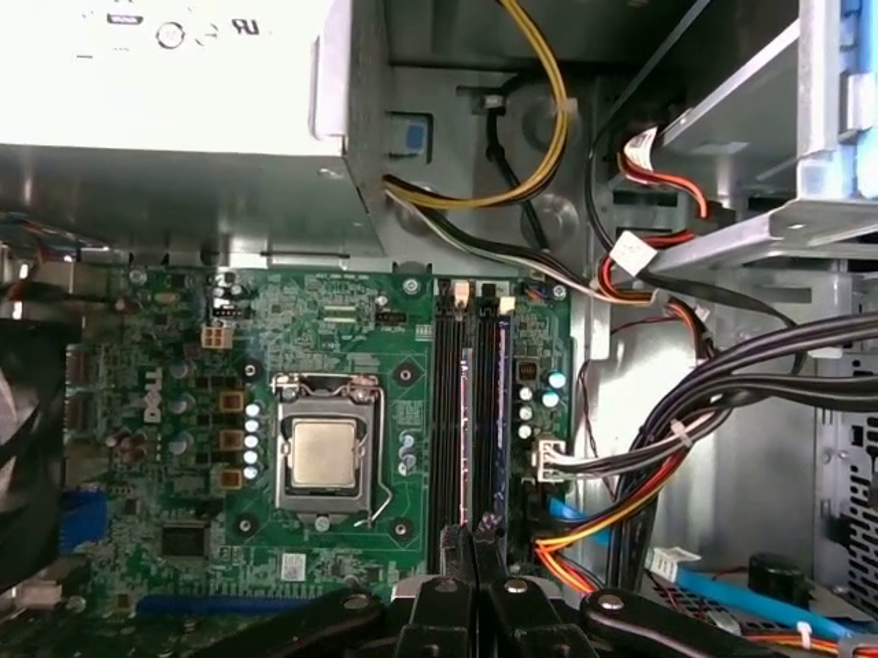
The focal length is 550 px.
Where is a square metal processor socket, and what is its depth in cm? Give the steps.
Position in the image: (321, 459)
Edge pixels: (322, 418), (322, 487)
Span in the image = 487 - 418 = 69 px
Physical span ≈ 3.2 cm
Depth = focal length · physical span / span in the image = 550 · 3.2 / 69 = 25.5 cm
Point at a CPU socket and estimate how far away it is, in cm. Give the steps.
Position in the image: (331, 414)
Edge pixels: (330, 374), (332, 521)
Span in the image = √((332 - 330)² + (521 - 374)²) = 147 px
Physical span ≈ 7.0 cm
Depth = focal length · physical span / span in the image = 550 · 7.0 / 147 = 26.2 cm
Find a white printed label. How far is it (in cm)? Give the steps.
Position in the image: (633, 254)
Edge pixels: (616, 242), (646, 265)
Span in the image = √((646 - 616)² + (265 - 242)²) = 38 px
Physical span ≈ 1.4 cm
Depth = focal length · physical span / span in the image = 550 · 1.4 / 38 = 20.3 cm
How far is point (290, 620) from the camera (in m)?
0.093
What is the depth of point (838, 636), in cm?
20.7
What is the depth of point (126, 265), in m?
0.262
